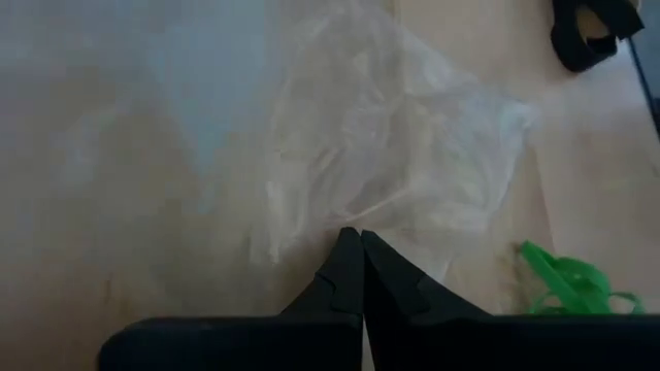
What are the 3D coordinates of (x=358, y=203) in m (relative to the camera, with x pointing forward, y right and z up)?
(0.115, 0.009, -0.005)

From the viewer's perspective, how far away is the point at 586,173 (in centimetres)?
19.0

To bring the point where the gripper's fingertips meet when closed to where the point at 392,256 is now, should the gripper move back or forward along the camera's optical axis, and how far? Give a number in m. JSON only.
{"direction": "back", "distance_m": 0.023}

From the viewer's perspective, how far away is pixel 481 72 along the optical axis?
17.2 cm

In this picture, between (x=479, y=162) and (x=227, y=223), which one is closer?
(x=227, y=223)

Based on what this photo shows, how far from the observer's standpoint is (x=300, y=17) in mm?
128

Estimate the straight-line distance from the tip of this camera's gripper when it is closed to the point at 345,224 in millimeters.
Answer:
9

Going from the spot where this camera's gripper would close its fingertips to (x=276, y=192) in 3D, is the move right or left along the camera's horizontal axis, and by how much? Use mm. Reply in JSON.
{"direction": "left", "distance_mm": 27}

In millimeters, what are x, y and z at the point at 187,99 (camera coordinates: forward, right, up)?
(99, -43, 27)

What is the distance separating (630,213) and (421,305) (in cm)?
21.4

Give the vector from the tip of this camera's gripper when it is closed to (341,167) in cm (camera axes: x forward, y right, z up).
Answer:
(0.7, -0.7, 2.6)

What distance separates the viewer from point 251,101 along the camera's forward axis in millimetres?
108

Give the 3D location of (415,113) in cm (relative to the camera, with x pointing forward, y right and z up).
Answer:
(14.1, 3.5, 3.2)

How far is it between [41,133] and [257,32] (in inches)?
2.80

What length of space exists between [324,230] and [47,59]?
8.8cm

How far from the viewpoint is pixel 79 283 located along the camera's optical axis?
76mm

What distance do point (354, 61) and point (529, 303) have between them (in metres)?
0.123

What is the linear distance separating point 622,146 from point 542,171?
0.100 m

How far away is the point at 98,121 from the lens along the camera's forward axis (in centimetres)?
8.7

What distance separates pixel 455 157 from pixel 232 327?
0.130 meters

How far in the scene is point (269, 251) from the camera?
9.7 cm

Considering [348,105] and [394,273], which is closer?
[394,273]

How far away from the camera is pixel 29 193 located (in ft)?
0.251

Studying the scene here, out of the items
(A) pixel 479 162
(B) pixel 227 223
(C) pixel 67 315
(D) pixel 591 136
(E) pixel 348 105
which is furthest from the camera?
(D) pixel 591 136

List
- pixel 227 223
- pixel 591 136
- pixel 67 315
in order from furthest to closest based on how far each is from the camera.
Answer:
pixel 591 136 → pixel 227 223 → pixel 67 315

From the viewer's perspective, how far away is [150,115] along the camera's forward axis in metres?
0.093

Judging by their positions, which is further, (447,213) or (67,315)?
(447,213)
